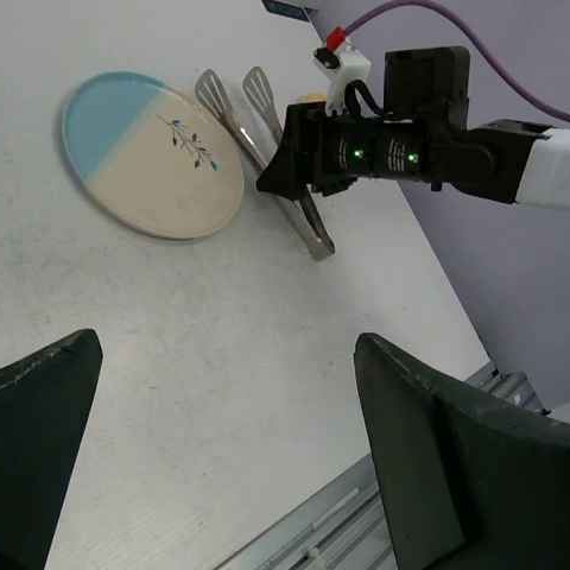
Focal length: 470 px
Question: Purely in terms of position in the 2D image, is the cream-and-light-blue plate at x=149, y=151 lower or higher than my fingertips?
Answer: higher

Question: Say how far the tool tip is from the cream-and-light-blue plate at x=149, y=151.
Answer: 39.8 cm

